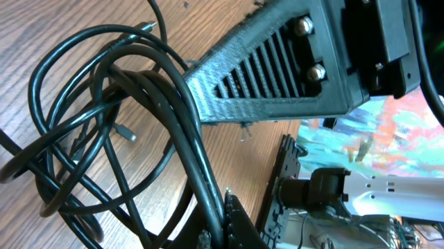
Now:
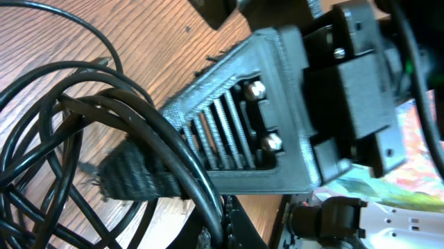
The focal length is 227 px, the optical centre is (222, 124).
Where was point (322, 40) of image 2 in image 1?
moved
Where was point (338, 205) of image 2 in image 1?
[324, 175]
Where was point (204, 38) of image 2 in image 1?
[201, 15]
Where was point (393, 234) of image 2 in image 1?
[372, 196]
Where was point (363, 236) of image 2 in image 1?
[346, 200]
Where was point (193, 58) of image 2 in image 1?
[191, 34]
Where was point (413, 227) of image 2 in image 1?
[389, 189]
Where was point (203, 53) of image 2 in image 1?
[200, 30]
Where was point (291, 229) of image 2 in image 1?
[280, 200]
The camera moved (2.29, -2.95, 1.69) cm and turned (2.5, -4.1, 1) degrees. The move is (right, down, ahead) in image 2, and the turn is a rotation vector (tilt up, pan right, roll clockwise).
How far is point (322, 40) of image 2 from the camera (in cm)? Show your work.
In image 1: it moved, so can't triangulate
Depth ≈ 8.1 cm
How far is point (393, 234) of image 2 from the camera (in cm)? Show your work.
In image 1: (372, 196)
Lens distortion: small
Without the rotation = (372, 196) rotated by (-2.5, 4.1, -1) degrees = (401, 208)
Shift in y = 208 − 234 = -26 px
Pixels from centre = 208 − 124 = 84 px
Depth = (focal length × move down − pixels from centre × move ahead) ÷ shift = (227 × (-2.95) − 84 × 1.69) ÷ (-26) = (-669.65 − 141.96) ÷ (-26) = -811.61 ÷ (-26) = 31.2 cm
